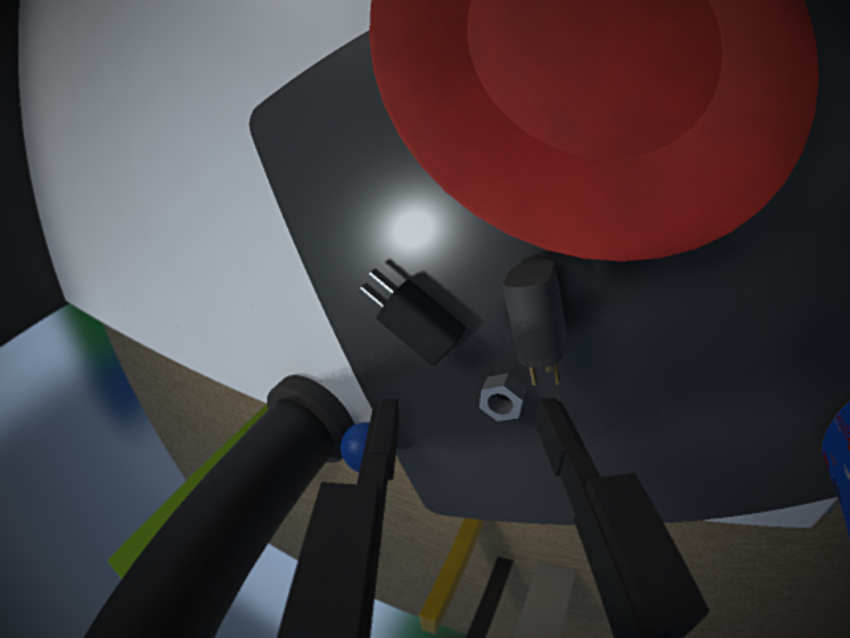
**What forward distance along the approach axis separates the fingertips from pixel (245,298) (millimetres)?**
141 millimetres.

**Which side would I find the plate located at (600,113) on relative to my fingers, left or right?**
Right.

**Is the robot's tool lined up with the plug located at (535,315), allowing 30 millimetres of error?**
No.

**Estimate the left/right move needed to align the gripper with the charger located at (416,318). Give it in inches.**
Left 1.0 inches.

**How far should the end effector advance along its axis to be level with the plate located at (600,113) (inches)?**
0.5 inches.

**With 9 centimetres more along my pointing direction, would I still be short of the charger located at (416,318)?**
No.

